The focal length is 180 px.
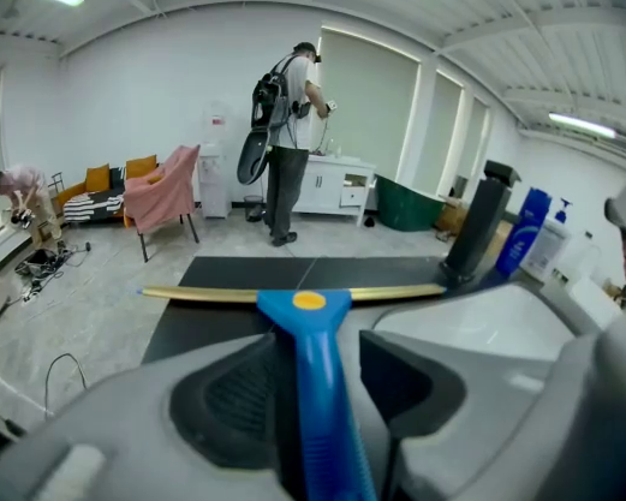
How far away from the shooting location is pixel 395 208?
213.8cm

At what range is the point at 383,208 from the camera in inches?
88.76

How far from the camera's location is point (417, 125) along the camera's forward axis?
2.087 meters

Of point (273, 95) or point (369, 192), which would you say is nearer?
point (273, 95)

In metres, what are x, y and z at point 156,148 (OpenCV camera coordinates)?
(-1.944, -1.264, 1.648)

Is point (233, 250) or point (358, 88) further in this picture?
point (358, 88)

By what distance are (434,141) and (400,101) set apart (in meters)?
0.861

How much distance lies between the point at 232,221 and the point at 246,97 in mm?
1459

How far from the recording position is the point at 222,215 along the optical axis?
6.402 ft

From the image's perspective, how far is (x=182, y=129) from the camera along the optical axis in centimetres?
162.5

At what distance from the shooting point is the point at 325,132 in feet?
6.782

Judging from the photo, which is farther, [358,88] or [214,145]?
[358,88]

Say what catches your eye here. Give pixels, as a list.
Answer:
- squeegee handle (321, 421)

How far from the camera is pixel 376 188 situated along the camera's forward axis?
2183mm

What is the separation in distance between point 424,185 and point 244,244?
2.959 m

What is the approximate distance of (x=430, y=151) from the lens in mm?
2403

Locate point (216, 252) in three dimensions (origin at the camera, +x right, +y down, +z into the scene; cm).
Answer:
(-80.8, 2.3, 142.1)

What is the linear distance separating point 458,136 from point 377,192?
1.951 meters
